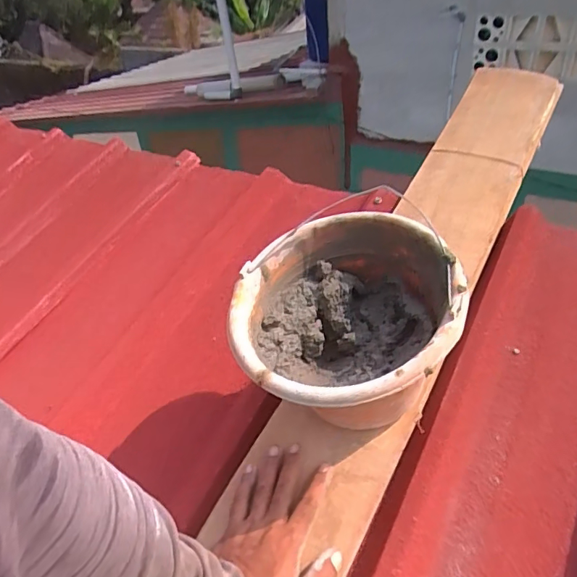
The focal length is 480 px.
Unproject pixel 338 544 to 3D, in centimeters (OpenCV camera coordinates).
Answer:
(5.2, 27.1, 51.2)

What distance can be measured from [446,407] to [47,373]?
63.4 centimetres

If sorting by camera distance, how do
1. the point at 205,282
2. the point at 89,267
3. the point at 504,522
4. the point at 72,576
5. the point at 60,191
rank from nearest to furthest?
the point at 72,576 < the point at 504,522 < the point at 205,282 < the point at 89,267 < the point at 60,191

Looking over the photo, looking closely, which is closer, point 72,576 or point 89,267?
point 72,576

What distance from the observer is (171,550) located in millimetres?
403

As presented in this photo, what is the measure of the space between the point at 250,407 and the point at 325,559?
23.5 centimetres

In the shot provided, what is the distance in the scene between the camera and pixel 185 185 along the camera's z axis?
44.60 inches

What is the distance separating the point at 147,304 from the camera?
2.891 feet

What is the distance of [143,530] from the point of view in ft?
1.241

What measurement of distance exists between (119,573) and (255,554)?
0.558 ft

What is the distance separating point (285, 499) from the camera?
539 mm

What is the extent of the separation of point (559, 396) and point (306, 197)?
603 mm

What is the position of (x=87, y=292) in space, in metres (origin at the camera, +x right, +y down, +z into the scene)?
(-0.391, 0.008, 0.940)

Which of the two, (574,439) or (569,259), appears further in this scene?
(569,259)

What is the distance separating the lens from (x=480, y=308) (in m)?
0.686

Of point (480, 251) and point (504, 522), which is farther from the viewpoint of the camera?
point (480, 251)

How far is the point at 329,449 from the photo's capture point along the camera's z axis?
58.2 centimetres

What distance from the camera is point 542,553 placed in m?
0.511

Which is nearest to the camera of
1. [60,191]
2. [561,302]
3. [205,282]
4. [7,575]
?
[7,575]

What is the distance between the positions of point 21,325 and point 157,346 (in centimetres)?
27.2

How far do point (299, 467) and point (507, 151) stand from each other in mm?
699

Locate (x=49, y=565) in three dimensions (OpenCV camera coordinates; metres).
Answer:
(-0.156, 0.180, 0.316)

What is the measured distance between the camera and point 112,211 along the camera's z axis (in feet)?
3.748
